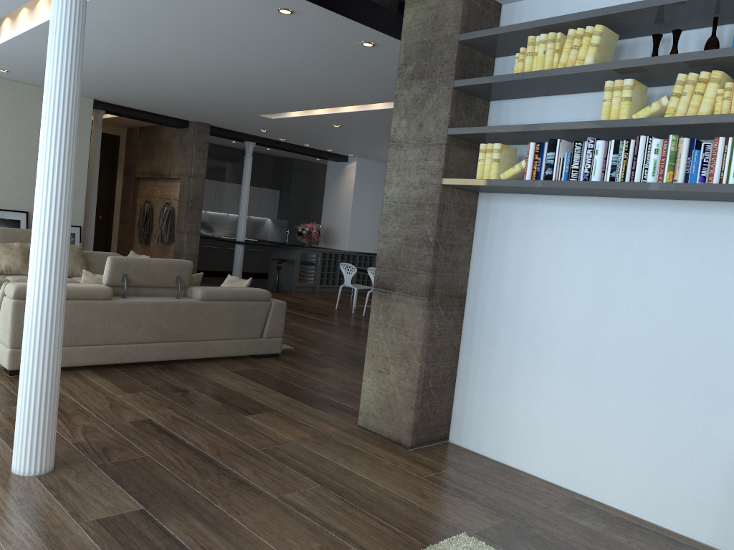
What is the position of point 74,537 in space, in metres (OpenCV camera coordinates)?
(-1.21, 1.09, 2.63)

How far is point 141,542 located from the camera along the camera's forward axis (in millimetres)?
2646

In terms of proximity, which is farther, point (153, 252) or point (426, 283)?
point (153, 252)

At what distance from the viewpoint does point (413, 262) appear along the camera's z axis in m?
4.19

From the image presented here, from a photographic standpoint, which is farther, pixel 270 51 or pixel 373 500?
pixel 270 51

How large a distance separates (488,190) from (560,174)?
0.69 m

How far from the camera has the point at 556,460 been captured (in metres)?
3.85

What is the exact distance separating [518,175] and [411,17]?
1.38 meters

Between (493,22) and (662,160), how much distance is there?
1.67 metres

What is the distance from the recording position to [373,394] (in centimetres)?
442

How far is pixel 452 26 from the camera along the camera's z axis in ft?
13.2

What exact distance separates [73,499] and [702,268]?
10.8ft

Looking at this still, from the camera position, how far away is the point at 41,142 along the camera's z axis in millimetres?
3078

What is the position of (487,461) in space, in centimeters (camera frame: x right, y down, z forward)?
(78, 121, 412)

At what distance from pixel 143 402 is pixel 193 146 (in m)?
7.53

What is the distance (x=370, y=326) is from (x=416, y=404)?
65 centimetres

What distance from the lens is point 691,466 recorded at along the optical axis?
130 inches

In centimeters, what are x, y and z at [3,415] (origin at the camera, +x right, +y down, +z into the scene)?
(-227, 88, 397)

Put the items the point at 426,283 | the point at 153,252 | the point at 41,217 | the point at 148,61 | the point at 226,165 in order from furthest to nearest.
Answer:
1. the point at 226,165
2. the point at 153,252
3. the point at 148,61
4. the point at 426,283
5. the point at 41,217

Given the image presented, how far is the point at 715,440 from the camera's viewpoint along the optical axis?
10.6 feet

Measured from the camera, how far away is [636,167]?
3196 millimetres

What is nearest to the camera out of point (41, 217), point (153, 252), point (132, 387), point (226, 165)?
point (41, 217)

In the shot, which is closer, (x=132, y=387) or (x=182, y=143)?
(x=132, y=387)
